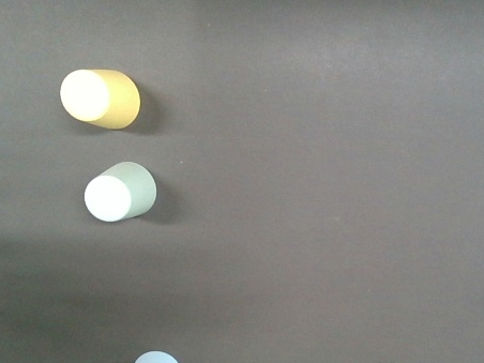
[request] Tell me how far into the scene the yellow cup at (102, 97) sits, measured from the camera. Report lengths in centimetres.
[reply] 47.4
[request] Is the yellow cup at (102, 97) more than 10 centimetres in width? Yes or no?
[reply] no
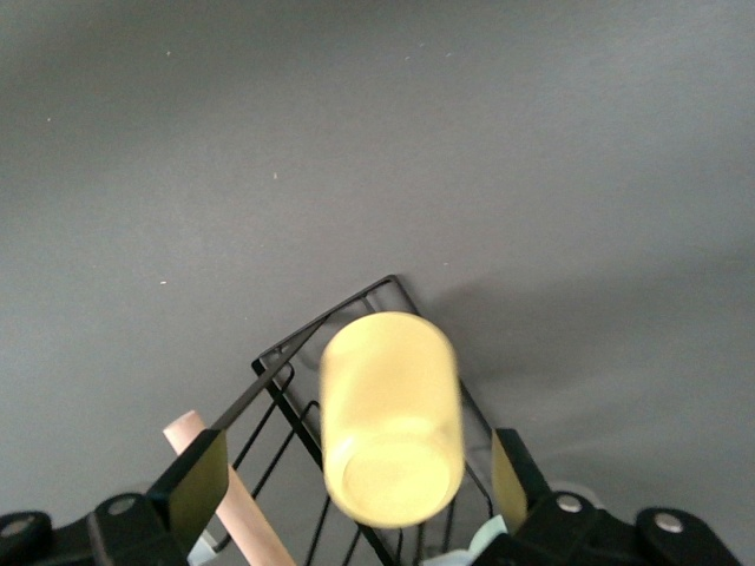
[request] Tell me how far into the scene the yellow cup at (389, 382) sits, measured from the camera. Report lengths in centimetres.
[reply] 21.0
